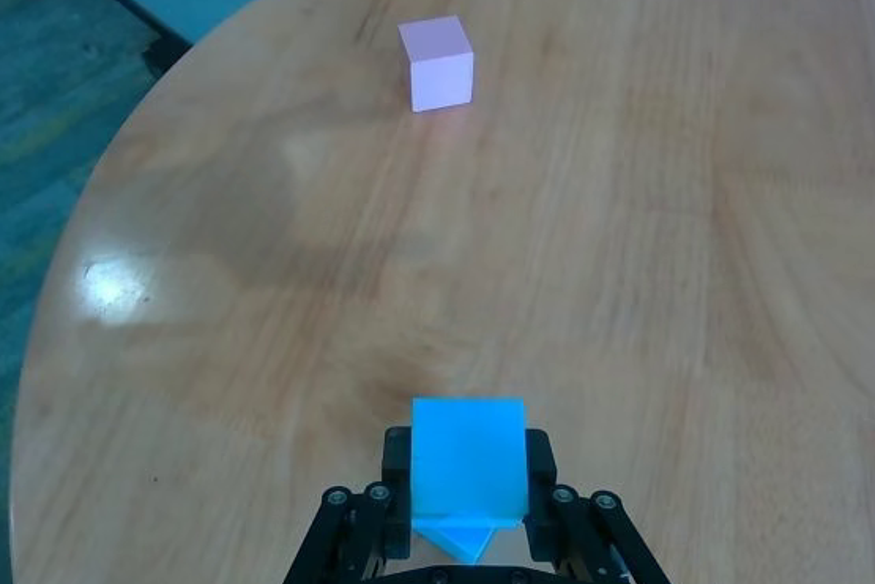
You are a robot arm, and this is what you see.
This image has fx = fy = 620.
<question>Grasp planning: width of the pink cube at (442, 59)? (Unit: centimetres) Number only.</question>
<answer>3.1</answer>
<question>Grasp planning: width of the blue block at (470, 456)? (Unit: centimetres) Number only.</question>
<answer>2.8</answer>
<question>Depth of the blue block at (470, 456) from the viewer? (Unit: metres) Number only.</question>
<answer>0.153</answer>
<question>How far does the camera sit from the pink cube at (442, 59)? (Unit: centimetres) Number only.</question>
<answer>28.8</answer>
